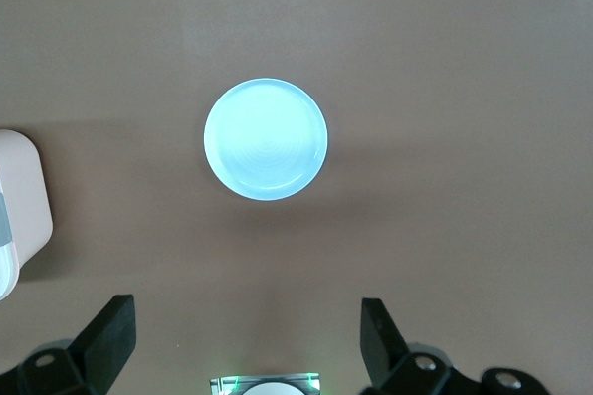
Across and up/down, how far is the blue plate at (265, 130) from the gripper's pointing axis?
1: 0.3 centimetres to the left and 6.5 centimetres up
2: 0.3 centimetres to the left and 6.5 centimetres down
1: 0.3 centimetres to the left and 6.5 centimetres up
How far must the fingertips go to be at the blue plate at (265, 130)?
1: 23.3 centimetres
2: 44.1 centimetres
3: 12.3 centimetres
2: 44.1 centimetres
